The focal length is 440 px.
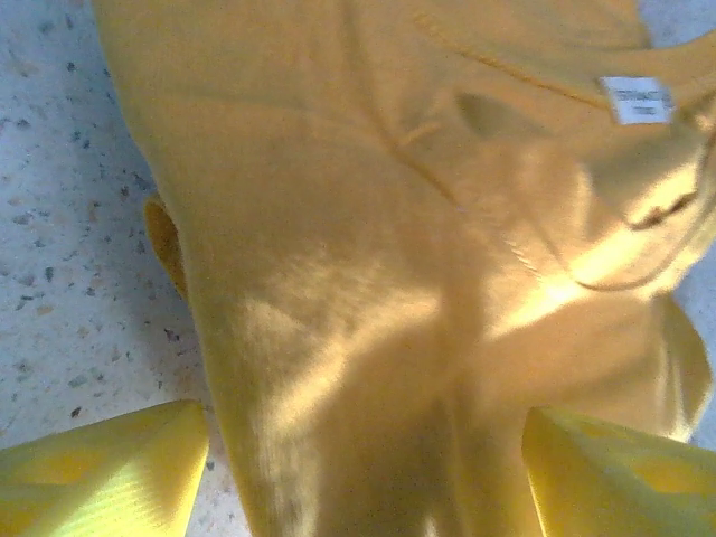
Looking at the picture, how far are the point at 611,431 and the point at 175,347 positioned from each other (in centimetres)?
9.7

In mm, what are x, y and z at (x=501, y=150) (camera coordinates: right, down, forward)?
(39, -32, 117)

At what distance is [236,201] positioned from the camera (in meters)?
0.10

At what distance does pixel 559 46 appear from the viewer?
0.14m

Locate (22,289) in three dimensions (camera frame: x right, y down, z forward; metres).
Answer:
(-0.071, 0.004, 0.091)

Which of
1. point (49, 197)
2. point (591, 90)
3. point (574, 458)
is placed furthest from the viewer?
point (591, 90)

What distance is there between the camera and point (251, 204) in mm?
96

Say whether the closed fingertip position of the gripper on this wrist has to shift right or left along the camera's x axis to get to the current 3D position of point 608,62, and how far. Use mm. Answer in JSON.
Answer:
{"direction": "right", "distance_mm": 84}

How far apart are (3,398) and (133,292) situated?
33 millimetres

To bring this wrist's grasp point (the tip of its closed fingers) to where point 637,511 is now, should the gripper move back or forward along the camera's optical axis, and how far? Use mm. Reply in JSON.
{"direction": "back", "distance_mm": 37}

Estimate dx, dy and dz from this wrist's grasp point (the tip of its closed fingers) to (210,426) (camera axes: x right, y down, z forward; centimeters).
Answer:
(-4.1, 0.8, 2.3)

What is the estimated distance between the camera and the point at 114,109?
0.324 ft

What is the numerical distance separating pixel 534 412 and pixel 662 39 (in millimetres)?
278

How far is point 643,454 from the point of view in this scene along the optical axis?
0.228 ft

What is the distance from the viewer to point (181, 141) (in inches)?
3.62

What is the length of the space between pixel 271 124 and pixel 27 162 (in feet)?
0.17

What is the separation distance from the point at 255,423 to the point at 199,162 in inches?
2.25

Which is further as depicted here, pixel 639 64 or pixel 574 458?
pixel 639 64

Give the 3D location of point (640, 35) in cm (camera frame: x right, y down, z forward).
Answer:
(10.8, -8.9, 16.5)

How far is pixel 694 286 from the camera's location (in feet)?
1.02

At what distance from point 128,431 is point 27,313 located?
1.54 inches

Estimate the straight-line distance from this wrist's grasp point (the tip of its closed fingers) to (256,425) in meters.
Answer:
0.02

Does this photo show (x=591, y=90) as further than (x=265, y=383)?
Yes

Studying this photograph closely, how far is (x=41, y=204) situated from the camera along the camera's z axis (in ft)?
0.30

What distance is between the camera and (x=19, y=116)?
0.09 metres

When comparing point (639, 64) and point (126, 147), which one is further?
point (639, 64)

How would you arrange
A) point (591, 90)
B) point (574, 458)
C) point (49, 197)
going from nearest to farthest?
point (574, 458) < point (49, 197) < point (591, 90)
